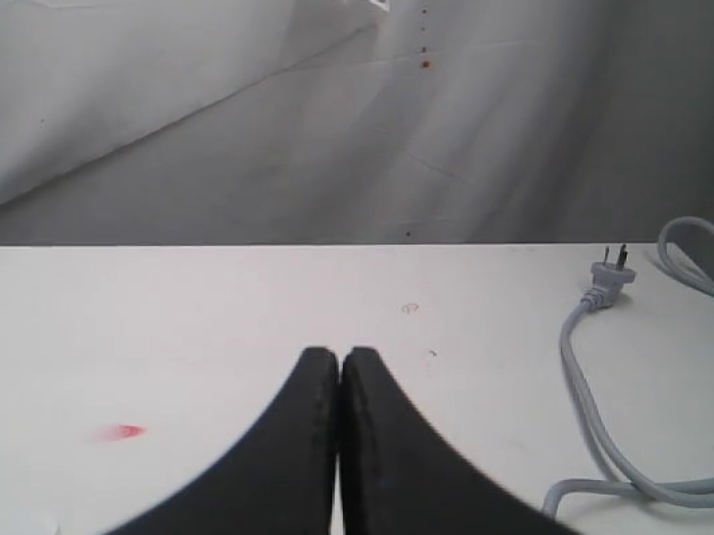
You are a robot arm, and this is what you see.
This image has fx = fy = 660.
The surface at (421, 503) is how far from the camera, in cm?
Looks like 6.9 cm.

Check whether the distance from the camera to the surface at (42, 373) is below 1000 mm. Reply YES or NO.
YES

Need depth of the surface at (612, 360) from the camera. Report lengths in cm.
Close to 50.8 cm.

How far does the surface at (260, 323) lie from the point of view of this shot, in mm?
It's about 553 mm away.

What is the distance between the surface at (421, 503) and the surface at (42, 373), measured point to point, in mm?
That's roughly 489 mm.

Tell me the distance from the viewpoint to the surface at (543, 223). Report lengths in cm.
I'd say 93.2 cm.

